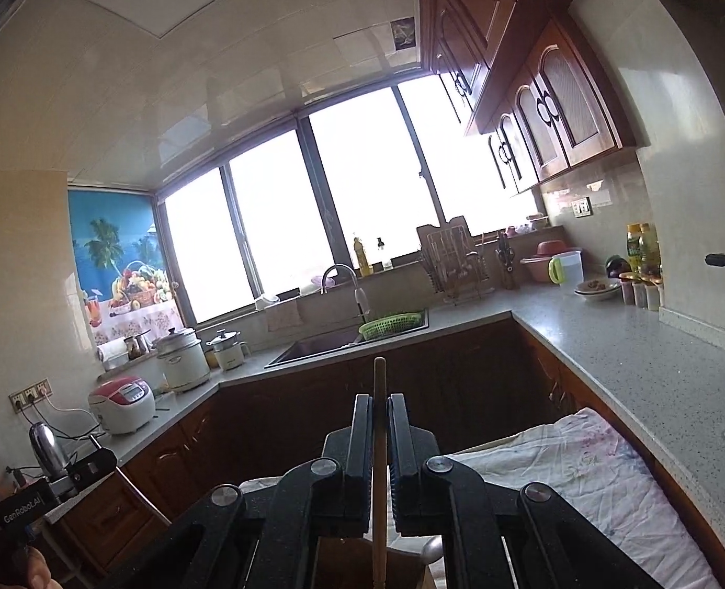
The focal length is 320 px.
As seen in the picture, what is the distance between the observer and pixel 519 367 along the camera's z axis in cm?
117.8

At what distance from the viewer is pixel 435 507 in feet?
0.21

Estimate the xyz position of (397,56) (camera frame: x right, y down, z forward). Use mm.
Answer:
(182, -1361, 1460)

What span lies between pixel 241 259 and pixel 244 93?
105.2 cm

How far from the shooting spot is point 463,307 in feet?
4.51

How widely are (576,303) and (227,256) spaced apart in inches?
77.85

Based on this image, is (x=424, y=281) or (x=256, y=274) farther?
(x=256, y=274)

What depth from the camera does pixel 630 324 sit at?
1.993 ft

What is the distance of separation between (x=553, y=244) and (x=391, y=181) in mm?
983

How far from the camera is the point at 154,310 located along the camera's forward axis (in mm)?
1766

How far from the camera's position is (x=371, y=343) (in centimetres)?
129.0

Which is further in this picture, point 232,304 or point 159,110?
point 232,304

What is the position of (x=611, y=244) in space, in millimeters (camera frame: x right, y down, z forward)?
(1061, -239, 1068)

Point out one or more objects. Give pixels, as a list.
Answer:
- wooden chopstick (380, 484)

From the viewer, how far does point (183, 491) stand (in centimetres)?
96.8

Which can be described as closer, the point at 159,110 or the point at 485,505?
the point at 485,505

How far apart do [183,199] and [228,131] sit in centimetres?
60.7

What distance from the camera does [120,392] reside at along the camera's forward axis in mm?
918
